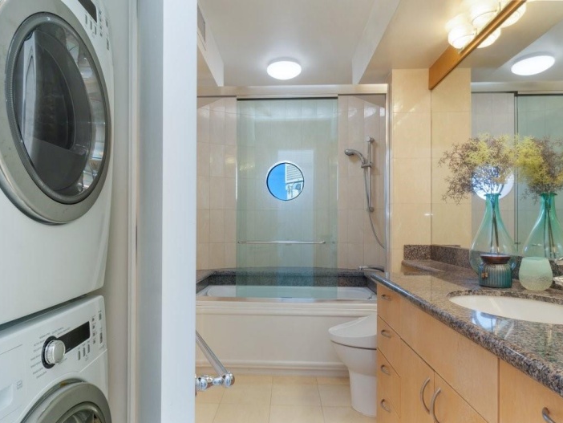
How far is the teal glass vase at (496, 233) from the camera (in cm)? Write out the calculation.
Edges: (498, 193), (477, 272)
Actual size ≈ 37.7 cm
Size in pixels = sqrt((498 - 477)^2 + (272 - 193)^2) = 82 px
Focal length ≈ 290 px
Depth = focal length * actual size / size in pixels = 290 * 37.7 / 82 = 133.3 cm
